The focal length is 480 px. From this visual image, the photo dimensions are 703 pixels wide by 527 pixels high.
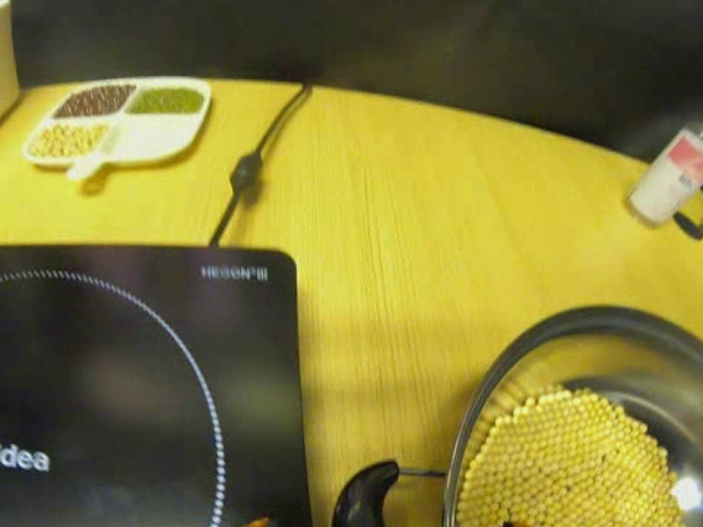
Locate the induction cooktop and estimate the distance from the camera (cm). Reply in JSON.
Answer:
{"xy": [46, 450], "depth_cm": 11.2}

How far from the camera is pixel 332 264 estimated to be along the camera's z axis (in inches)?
9.04

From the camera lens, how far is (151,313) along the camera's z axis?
0.153m

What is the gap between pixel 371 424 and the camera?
0.178m

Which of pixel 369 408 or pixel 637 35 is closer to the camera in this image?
pixel 369 408

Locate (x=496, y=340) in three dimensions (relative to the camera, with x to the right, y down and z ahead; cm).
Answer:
(7.2, 4.3, 22.1)

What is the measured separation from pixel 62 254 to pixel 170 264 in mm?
48

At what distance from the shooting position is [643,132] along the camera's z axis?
0.420 m

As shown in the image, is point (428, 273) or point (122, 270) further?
point (428, 273)

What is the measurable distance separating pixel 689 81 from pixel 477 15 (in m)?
0.252

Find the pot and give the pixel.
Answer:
[621, 492]

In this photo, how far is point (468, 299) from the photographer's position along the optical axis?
23.5cm

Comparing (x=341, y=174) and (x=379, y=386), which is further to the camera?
(x=341, y=174)

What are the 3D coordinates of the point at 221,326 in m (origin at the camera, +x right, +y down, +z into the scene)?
(-0.045, 0.023, 0.155)

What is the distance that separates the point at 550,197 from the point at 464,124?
0.103 meters

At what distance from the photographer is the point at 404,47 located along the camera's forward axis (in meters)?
0.349

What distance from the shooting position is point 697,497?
6.46 inches

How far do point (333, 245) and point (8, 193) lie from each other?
19.7 cm

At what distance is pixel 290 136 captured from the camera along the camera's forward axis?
0.297 m
